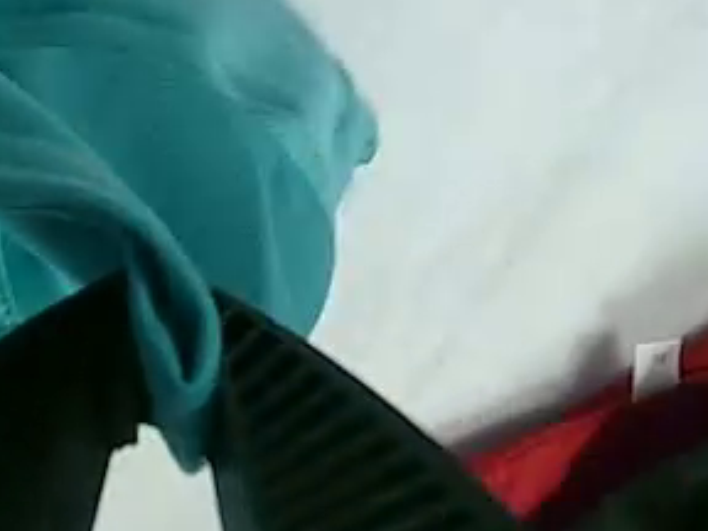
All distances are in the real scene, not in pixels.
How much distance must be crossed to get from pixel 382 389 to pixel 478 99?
8.3cm

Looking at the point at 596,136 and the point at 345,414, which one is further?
the point at 596,136

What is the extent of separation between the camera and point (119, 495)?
0.297 meters

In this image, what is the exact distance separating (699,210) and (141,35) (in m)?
0.177

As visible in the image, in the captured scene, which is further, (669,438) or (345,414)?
(669,438)

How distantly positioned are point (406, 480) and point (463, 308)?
0.218 metres

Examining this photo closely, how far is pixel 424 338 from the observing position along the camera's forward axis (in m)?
0.316

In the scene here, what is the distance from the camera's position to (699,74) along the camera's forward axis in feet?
1.071

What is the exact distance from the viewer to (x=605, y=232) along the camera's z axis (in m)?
0.328

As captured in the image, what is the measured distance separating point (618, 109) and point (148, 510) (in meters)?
0.168

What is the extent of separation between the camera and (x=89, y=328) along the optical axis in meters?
0.125

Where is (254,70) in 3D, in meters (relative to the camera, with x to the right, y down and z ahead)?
(-0.022, -0.044, 0.251)

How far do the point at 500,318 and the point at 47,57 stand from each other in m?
0.153

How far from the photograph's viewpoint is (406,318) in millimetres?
313

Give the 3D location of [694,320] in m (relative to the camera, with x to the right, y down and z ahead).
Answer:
(0.096, 0.015, 0.343)

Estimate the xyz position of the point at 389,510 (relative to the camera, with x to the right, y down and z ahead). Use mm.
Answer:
(3, 20, 98)

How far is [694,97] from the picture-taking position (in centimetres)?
32.7

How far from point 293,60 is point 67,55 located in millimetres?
57

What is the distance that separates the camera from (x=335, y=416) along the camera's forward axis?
11.1 centimetres

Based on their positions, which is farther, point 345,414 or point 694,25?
point 694,25

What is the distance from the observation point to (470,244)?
31.5 cm
